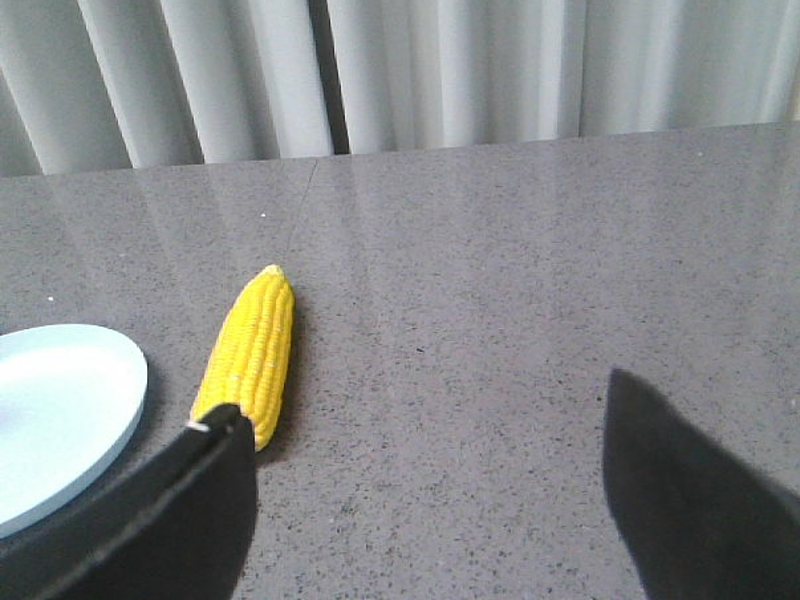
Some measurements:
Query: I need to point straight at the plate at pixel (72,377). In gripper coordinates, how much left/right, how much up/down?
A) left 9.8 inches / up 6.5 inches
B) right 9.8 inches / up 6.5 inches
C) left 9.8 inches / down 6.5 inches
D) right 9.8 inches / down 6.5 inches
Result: C) left 9.8 inches / down 6.5 inches
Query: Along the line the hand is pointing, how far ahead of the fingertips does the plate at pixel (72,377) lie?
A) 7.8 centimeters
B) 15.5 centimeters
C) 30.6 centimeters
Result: C) 30.6 centimeters
